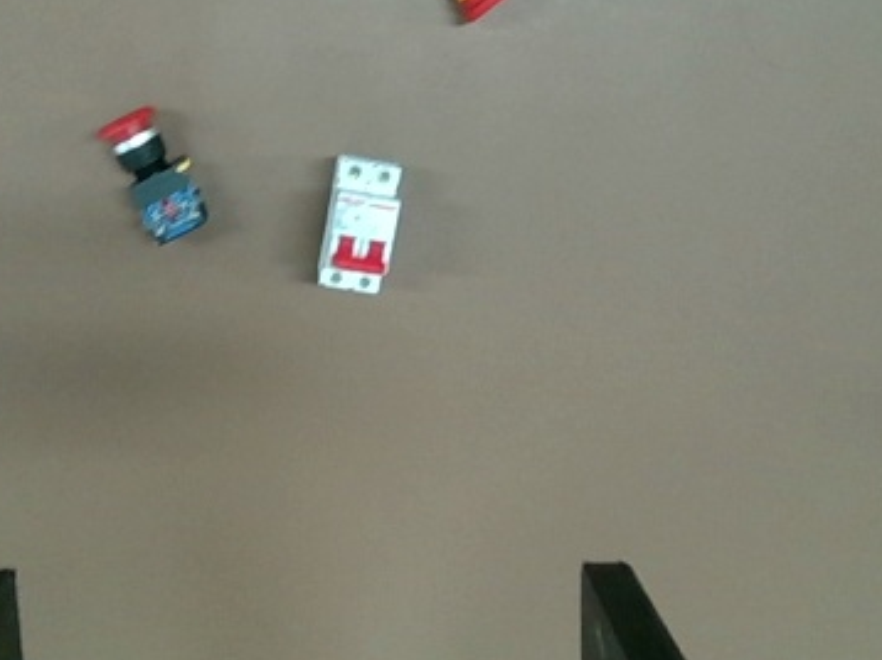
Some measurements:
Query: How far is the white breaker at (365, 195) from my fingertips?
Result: around 38.9 cm
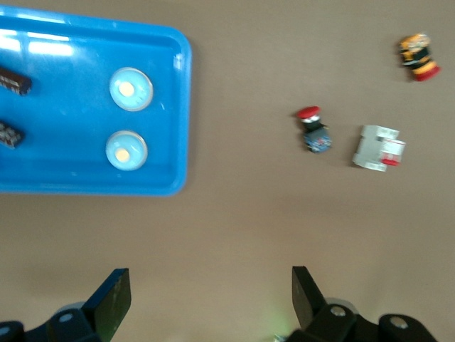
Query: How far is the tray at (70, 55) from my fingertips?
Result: around 41.7 cm
